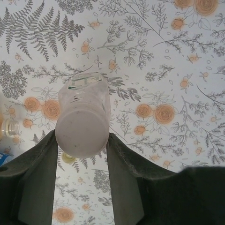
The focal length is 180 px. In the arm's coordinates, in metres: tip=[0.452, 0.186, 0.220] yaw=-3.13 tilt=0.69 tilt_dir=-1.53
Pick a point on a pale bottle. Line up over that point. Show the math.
Pale bottle: at (82, 117)
Spot straight below the gripper: (83, 135)
Offset right in the image: about 0.000 m
Offset up in the image: about 0.017 m
Image right, in the arm's axes = (cos(yaw), sin(yaw)) = (cos(-3.13), sin(-3.13)) = (-1.000, -0.012)
Image up, in the arm's axes = (-sin(yaw), cos(yaw)) = (0.012, -1.000)
Move = offset right * image right + offset up * image up = 0.000 * (-1.000, -0.012) + 0.017 * (0.012, -1.000) = (0.000, -0.017) m
Goal = tip + move = (0.452, 0.186) + (0.000, -0.017) = (0.452, 0.169) m
Distance to move = sqrt(0.000^2 + (-0.017)^2) = 0.017 m
Lined up before moving (within 0.02 m)? 0.017 < 0.02, so yes
